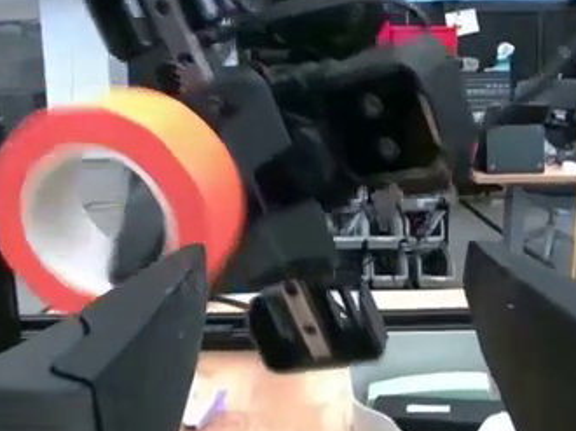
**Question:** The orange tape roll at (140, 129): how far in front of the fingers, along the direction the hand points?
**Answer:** I'd say 2.9 cm.

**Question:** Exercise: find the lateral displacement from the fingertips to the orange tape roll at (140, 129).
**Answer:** Roughly 4.3 cm left.

